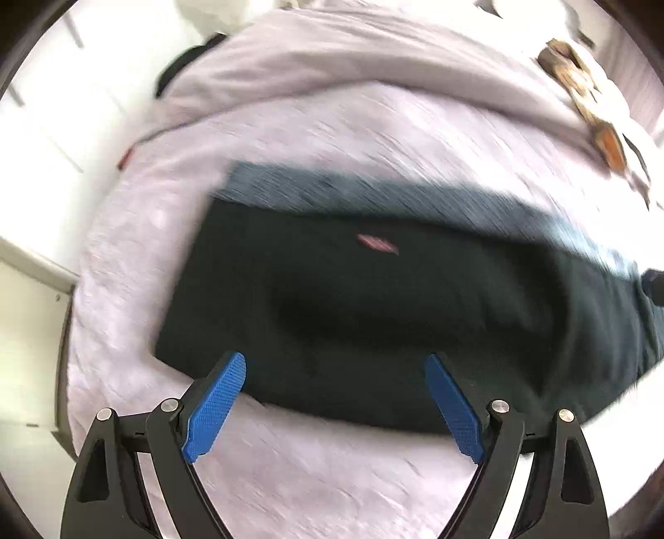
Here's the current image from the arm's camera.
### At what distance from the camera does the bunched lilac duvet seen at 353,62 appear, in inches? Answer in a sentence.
The distance between the lens and the bunched lilac duvet seen at 353,62 is 8.6 inches.

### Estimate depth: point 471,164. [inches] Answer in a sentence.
Point 471,164 sits 6.7 inches from the camera.

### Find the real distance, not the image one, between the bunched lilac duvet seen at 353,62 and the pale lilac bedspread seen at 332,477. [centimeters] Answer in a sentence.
Taking depth into account, the bunched lilac duvet seen at 353,62 and the pale lilac bedspread seen at 332,477 are 38.1 centimeters apart.

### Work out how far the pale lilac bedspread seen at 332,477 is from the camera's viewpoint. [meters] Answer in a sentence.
The z-distance from the camera to the pale lilac bedspread seen at 332,477 is 0.115 meters.

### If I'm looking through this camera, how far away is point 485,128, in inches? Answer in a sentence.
The distance from the camera to point 485,128 is 7.5 inches.

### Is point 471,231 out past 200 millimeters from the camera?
no

